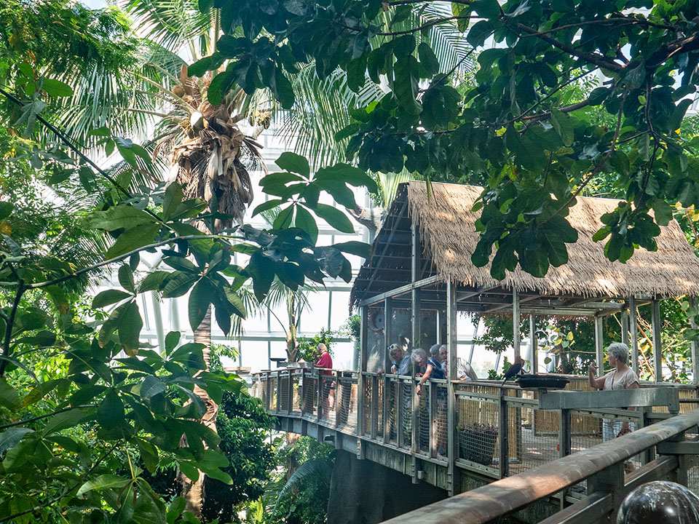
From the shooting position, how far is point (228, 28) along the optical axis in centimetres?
197

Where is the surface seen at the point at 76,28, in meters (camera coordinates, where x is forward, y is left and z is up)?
(4.07, 1.76, 1.50)

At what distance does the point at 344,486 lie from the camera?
472 inches

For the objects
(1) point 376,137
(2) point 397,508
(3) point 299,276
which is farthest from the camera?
(2) point 397,508

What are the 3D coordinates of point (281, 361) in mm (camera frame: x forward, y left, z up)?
(15883, 1710, -2497)

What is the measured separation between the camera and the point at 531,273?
8.68 feet

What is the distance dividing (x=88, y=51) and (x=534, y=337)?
26.0 feet

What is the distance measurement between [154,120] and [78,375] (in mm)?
10700

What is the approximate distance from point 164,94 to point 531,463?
788cm

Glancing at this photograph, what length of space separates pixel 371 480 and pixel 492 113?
957 cm

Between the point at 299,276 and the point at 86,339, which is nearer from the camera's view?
the point at 299,276

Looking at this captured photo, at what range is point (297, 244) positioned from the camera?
1.32 metres

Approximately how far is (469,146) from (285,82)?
0.92 meters

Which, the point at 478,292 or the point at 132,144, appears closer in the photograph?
the point at 132,144

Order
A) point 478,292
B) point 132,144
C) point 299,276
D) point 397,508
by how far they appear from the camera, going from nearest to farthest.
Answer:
1. point 299,276
2. point 132,144
3. point 478,292
4. point 397,508

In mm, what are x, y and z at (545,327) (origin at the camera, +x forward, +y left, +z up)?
(14102, -4377, -1470)

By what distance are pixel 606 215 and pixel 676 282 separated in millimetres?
6912

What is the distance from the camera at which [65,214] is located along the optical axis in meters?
5.91

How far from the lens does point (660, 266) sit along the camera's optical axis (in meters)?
9.37

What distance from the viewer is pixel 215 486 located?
11.5 meters

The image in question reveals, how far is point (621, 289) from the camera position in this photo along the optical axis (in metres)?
8.72

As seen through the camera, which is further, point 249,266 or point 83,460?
point 83,460

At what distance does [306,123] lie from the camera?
984 cm
